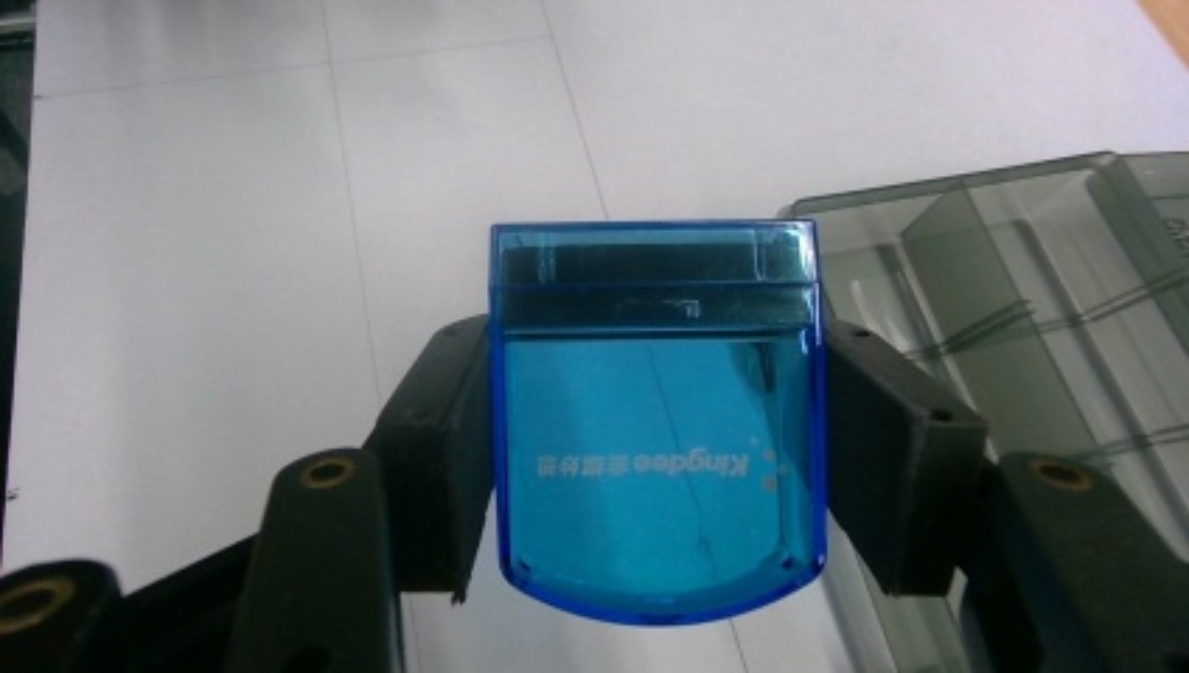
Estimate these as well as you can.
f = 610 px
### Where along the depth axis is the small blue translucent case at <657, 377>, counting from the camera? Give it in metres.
0.080 m

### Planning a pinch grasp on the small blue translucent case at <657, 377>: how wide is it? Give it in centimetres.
4.3 cm

